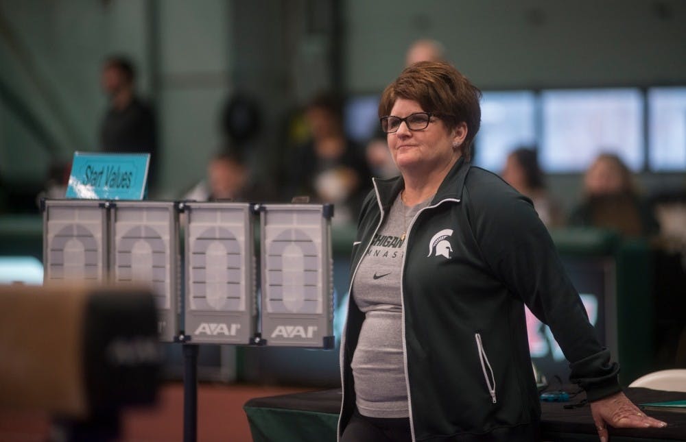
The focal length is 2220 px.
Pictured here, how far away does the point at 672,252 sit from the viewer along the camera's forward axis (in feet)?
49.5

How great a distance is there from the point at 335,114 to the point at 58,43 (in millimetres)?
13195

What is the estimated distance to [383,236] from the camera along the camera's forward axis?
277 inches

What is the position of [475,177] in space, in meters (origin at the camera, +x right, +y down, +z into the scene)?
(0.40, -0.13, 6.75)

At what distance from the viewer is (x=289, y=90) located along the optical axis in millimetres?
29703

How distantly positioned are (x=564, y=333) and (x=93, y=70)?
23197 millimetres

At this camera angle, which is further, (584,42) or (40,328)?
(584,42)

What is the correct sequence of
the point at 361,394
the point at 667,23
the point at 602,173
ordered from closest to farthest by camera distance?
the point at 361,394, the point at 602,173, the point at 667,23

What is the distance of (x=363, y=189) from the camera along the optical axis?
16.4 meters

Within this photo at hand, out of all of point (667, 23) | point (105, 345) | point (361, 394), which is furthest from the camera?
point (667, 23)

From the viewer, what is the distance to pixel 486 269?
649 cm

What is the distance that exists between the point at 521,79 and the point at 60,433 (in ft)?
82.2

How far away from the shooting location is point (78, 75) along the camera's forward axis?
96.2 feet

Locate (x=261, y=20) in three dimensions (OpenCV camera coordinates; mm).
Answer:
(-1069, -2634, 29187)

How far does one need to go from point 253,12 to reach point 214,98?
1.46 metres

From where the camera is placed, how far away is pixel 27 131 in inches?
1163

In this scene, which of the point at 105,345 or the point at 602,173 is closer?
the point at 105,345

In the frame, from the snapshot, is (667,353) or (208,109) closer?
(667,353)

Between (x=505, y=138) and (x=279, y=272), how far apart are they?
20.7 metres

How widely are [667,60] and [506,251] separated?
2131 centimetres

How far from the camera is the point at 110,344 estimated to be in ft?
11.1

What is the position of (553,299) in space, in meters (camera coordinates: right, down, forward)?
(0.61, 0.22, 6.38)

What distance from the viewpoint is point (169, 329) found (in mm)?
7660
